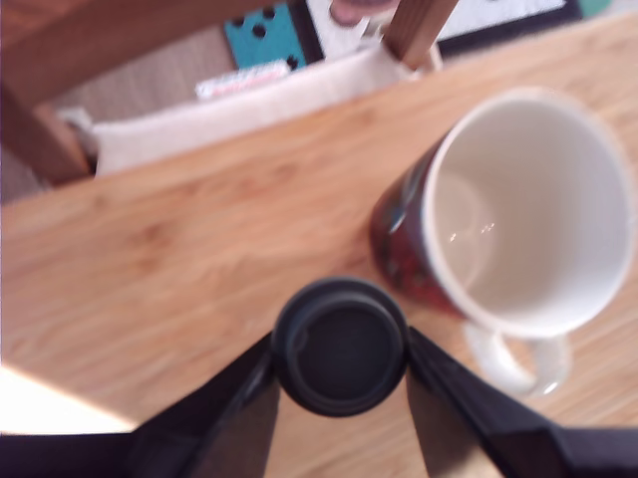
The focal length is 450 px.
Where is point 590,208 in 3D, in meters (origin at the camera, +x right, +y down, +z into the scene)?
(0.106, -0.011, 0.180)

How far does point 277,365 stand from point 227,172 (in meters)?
0.130

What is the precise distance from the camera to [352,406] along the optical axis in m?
0.108

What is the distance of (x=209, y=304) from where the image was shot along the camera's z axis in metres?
0.217

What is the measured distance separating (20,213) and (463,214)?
0.681 ft

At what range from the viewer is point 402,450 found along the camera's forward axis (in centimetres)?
23.3

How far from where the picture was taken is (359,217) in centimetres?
23.6

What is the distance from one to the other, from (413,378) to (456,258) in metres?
0.131

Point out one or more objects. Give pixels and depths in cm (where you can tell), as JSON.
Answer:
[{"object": "leg", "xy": [419, 28]}, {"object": "grey coffee capsule", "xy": [338, 337], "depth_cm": 10.8}, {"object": "red coffee cup", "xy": [518, 214]}, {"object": "wooden table", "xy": [170, 259], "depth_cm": 21.3}]

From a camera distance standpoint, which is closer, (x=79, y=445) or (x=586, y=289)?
(x=79, y=445)

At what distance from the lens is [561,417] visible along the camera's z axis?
255 millimetres

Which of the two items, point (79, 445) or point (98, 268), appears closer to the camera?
point (79, 445)

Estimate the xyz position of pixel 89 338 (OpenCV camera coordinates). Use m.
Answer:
(-0.105, 0.045, 0.204)

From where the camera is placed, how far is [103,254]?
20.7 centimetres

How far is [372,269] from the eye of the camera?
0.774ft

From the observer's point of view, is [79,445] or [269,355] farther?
[269,355]

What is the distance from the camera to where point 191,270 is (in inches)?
8.48

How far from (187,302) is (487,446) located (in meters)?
0.167
